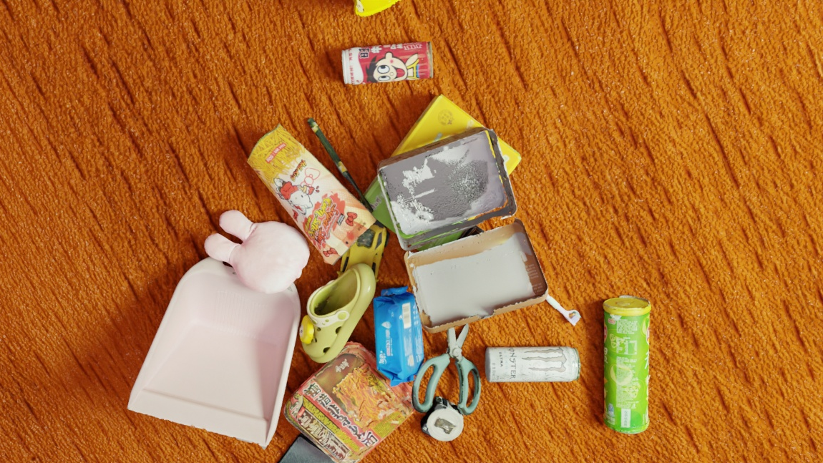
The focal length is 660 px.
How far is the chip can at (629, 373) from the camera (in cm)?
106.8
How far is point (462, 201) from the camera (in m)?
0.866
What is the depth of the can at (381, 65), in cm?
98.1
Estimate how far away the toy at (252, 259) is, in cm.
104.9
